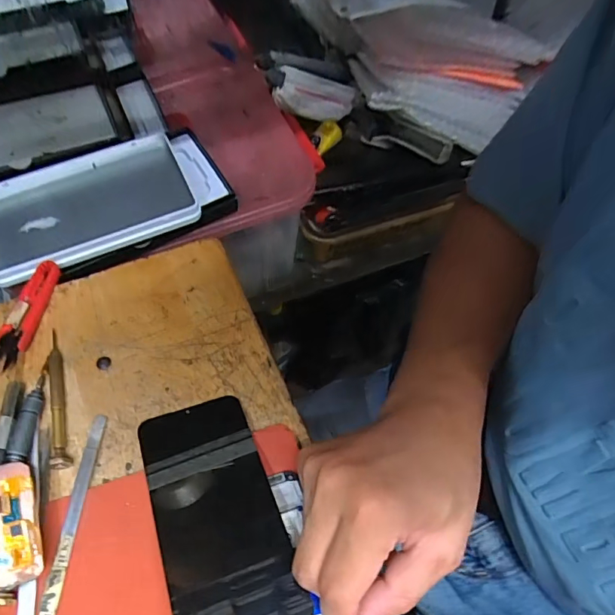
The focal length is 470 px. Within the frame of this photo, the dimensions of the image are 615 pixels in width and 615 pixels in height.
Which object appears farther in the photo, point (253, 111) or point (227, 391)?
point (253, 111)

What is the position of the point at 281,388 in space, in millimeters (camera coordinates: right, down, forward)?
(-20, 58, 324)

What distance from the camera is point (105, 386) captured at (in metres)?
0.312

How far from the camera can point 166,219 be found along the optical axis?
39.3 cm

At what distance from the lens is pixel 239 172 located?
0.476 m

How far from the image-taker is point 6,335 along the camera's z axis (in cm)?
32.0

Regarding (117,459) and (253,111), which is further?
(253,111)

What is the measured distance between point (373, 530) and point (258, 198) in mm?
334

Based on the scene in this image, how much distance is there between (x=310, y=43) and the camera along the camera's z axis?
0.655 meters

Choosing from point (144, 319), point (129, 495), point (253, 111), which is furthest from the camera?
point (253, 111)

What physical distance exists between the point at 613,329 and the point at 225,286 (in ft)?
0.802

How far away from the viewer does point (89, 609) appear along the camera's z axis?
0.739ft

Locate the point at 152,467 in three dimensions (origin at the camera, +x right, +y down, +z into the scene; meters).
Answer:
(-0.180, 0.183, 0.497)

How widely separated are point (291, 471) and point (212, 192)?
261mm

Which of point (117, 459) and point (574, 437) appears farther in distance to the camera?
point (574, 437)

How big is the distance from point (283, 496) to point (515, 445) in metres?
0.174

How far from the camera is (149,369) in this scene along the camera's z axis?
0.323 m

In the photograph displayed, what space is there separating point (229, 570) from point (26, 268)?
0.700 m

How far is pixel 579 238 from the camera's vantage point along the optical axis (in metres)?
0.287

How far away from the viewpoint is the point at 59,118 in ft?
1.478

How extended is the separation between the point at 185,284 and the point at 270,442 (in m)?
0.145

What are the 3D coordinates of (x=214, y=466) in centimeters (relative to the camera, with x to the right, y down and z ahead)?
(-11.7, 19.6, 54.5)

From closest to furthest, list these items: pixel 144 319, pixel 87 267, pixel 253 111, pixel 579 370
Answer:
pixel 579 370
pixel 144 319
pixel 87 267
pixel 253 111
